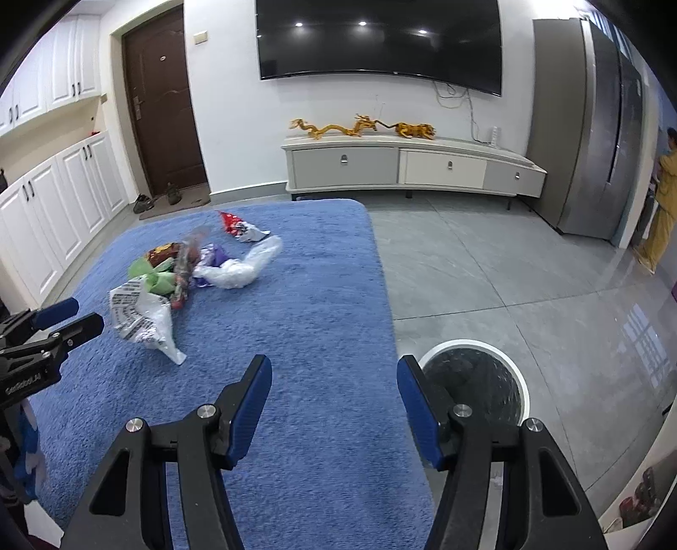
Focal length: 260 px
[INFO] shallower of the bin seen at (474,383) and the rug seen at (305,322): the rug
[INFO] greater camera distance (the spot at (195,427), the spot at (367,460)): the spot at (367,460)
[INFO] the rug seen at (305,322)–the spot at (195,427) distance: 19.6 centimeters
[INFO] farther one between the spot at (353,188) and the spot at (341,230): the spot at (353,188)
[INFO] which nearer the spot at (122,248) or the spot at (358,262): the spot at (358,262)
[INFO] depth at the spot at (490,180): 135.6 centimeters
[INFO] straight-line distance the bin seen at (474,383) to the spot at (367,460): 46.0 centimeters
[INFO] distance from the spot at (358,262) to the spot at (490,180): 159.0 centimeters
